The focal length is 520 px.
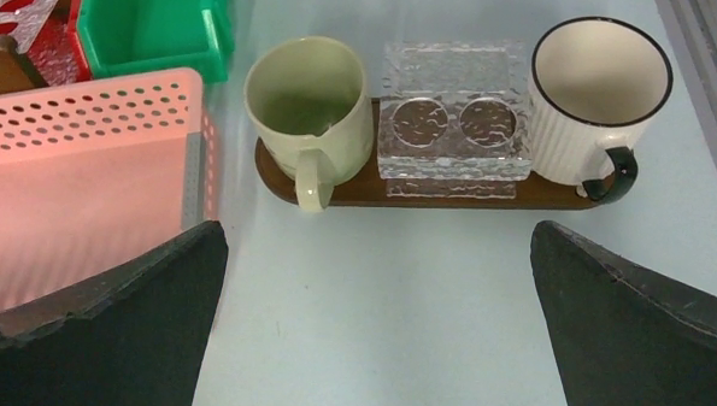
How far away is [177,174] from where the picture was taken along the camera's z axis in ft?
1.55

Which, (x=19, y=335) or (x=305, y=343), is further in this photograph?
(x=305, y=343)

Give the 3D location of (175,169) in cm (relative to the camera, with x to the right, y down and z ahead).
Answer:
(-16.5, -3.1, 47.3)

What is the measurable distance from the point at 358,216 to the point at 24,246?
0.29 m

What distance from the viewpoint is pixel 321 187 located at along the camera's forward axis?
1.134 ft

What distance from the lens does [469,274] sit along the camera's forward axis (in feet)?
1.32

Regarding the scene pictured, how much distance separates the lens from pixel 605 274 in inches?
3.99

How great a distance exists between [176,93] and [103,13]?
0.445ft

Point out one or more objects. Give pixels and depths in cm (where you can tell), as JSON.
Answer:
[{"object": "pink basket", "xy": [19, 205], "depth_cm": 47.6}, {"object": "pale green mug", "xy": [307, 107], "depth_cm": 42.1}, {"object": "clear glass block", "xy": [453, 113]}, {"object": "pale table", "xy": [441, 337], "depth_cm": 38.7}, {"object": "white mug", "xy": [597, 103], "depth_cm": 37.5}]

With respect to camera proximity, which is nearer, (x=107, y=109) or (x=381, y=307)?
(x=381, y=307)

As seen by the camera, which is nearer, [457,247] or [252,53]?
[457,247]

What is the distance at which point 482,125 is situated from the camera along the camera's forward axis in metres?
0.34

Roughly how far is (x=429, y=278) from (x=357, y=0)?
307 millimetres

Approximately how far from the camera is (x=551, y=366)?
0.37 metres

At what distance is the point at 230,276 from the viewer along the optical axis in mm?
426

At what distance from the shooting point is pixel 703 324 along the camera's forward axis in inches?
2.95

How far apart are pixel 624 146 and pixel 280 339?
0.28 meters

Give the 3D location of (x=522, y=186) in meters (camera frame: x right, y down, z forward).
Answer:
(0.128, -0.013, 0.398)
